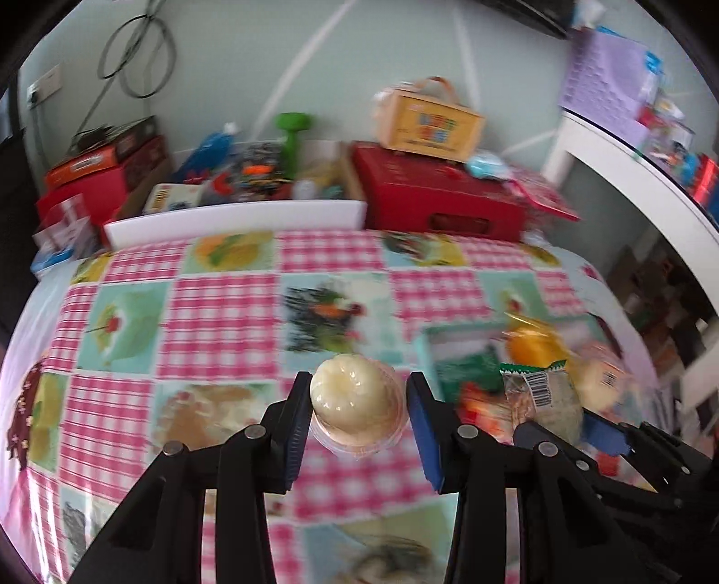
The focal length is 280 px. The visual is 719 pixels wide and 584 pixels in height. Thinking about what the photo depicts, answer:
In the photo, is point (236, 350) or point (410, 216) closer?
point (236, 350)

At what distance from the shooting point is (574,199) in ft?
2.553

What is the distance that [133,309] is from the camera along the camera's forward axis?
23.9 centimetres

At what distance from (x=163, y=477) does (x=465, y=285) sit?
1.153 feet

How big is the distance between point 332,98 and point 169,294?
1.706 ft

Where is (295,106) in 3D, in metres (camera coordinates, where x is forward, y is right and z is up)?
(0.508, -0.138, 0.413)

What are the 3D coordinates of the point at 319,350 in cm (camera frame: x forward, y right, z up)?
(25.6, -3.7, -5.5)

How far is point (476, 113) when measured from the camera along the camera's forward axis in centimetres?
47.6

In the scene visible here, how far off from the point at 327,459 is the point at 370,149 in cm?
56.8

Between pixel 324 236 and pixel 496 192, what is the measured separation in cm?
39.7

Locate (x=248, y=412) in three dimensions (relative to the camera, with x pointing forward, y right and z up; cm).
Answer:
(20.2, -9.2, -9.9)

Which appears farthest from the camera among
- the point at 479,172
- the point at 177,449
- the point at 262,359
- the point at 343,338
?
the point at 479,172

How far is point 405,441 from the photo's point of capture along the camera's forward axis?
0.678 ft

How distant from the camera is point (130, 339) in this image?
21.7 centimetres

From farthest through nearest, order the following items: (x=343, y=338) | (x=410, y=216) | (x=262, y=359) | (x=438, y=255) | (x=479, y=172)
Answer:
1. (x=479, y=172)
2. (x=410, y=216)
3. (x=438, y=255)
4. (x=343, y=338)
5. (x=262, y=359)

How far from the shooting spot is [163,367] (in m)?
0.211

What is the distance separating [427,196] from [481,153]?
10.52 inches

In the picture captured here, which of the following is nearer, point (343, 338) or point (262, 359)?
point (262, 359)

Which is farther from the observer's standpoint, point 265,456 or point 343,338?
point 343,338

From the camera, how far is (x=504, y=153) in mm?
658

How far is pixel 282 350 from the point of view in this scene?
0.814 ft

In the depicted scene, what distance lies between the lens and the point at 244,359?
0.771ft

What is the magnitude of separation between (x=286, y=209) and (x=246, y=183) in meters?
0.177
